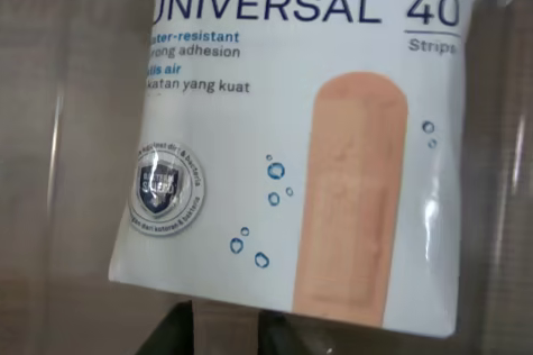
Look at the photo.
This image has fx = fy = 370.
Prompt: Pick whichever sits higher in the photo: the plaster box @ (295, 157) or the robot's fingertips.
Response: the plaster box @ (295, 157)

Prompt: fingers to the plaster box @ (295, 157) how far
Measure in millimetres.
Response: 47 millimetres

